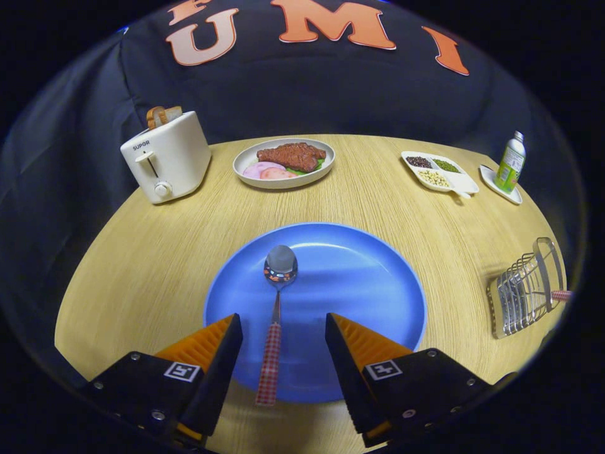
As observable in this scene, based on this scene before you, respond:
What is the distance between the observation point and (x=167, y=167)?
0.296 m

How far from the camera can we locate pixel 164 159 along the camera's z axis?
0.931 ft

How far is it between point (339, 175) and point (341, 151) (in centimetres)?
13.2

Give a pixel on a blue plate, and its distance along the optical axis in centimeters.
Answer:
[367,284], 19.5 centimeters

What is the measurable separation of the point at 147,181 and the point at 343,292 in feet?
1.281

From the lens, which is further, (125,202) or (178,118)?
(125,202)

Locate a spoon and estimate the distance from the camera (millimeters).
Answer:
(276, 296), 189 millimeters

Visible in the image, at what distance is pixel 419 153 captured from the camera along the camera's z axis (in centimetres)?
40.8

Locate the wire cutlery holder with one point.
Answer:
(524, 289)

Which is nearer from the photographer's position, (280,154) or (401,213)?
(401,213)

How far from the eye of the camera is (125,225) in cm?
32.1

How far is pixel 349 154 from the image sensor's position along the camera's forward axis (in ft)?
1.482

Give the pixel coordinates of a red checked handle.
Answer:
[560,294]

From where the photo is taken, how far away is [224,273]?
192mm

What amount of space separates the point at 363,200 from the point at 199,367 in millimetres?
312

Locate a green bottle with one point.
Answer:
(510,163)

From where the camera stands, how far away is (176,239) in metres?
0.275

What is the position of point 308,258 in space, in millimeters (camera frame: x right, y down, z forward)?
(7, 40, 227)

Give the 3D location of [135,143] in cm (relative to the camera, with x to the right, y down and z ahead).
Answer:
(-27.9, -17.2, 23.8)

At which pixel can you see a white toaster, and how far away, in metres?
(166, 157), 0.283 metres

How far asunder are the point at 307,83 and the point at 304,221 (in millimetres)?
548

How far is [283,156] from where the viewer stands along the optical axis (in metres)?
0.394

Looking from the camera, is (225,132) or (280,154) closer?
(280,154)
